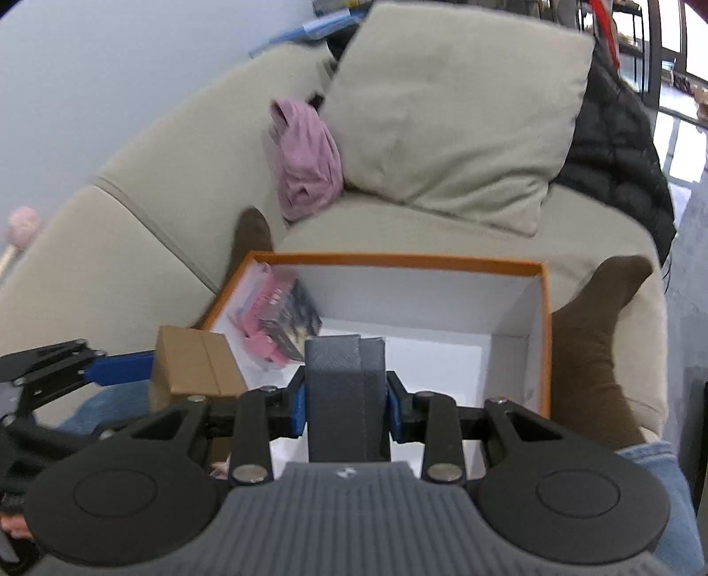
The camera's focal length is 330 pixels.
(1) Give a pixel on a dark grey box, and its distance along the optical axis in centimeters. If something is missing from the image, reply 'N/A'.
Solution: (345, 395), 11.1 cm
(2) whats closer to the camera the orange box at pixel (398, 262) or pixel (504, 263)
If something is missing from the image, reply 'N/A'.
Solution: Pixel (504, 263)
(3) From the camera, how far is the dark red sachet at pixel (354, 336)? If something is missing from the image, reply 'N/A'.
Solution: N/A
